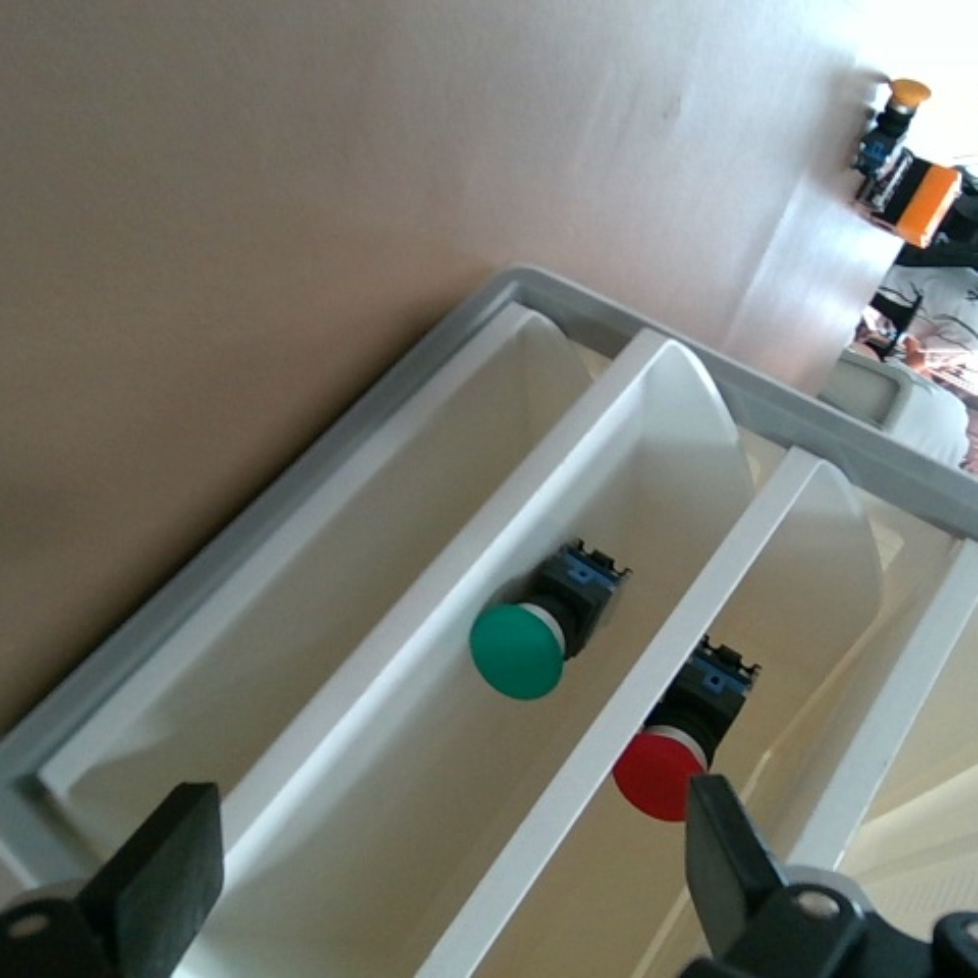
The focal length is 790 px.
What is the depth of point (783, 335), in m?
0.904
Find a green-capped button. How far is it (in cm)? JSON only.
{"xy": [520, 648], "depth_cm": 29.5}
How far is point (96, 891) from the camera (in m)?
0.115
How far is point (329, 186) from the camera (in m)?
0.240
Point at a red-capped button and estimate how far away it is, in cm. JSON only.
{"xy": [663, 775], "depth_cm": 28.2}
